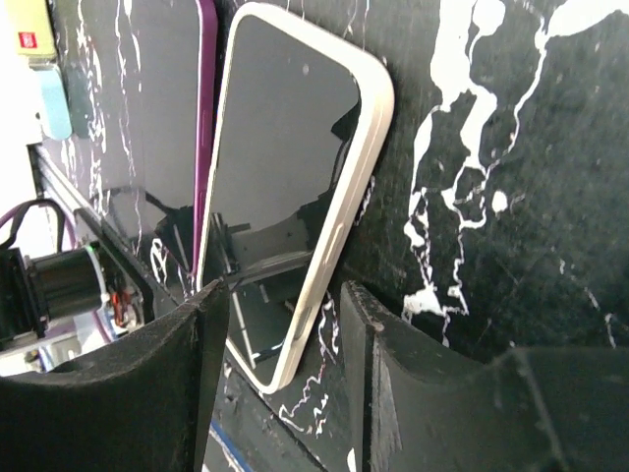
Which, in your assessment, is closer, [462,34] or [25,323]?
[462,34]

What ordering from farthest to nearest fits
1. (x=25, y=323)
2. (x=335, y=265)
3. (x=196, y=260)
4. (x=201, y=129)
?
(x=25, y=323), (x=196, y=260), (x=201, y=129), (x=335, y=265)

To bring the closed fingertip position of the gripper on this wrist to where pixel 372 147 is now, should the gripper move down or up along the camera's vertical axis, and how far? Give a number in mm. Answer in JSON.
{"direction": "up", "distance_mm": 45}

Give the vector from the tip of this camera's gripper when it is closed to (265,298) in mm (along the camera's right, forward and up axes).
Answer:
(-10, 31, -7)

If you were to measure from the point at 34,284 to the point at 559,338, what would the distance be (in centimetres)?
38.9

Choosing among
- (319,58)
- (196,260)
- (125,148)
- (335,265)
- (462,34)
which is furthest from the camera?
(125,148)

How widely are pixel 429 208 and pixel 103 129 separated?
301 mm

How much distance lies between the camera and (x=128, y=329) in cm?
40.1

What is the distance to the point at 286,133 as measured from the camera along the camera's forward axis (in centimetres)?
14.7

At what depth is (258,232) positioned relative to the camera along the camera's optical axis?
0.173 metres

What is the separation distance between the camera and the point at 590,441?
30 millimetres

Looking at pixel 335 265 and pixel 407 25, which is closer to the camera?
pixel 407 25

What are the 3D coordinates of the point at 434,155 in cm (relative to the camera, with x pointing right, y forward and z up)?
(3.2, 11.6, 2.2)

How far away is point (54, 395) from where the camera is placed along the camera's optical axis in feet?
0.143

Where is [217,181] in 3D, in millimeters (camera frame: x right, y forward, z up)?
(-44, 192, 25)

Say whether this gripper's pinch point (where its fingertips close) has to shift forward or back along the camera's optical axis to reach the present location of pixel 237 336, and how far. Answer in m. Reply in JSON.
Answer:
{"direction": "forward", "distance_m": 0.058}

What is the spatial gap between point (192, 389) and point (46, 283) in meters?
0.331

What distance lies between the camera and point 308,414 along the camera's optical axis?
0.638 ft

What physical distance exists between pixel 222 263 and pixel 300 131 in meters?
0.088

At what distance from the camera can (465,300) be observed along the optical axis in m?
0.119

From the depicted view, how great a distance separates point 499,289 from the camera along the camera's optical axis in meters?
0.110

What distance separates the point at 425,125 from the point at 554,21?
3.7cm

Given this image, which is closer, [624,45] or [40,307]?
[624,45]

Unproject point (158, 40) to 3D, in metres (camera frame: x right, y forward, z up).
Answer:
(-0.080, 0.216, 0.100)

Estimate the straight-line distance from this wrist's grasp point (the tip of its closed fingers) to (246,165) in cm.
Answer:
5.5

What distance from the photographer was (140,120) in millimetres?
270
